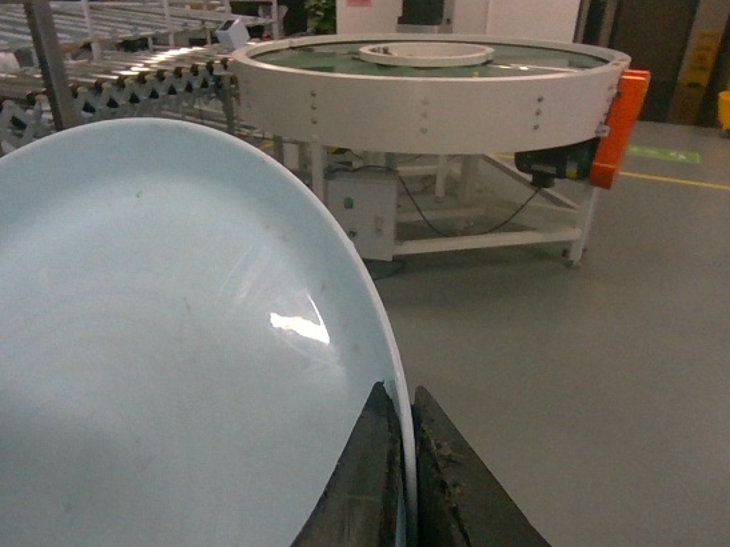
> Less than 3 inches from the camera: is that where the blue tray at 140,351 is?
no
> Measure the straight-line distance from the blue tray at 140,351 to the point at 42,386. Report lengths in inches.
about 1.2 inches
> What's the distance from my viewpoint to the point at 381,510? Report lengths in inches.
about 2.7 inches
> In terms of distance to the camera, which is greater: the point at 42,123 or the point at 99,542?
the point at 42,123
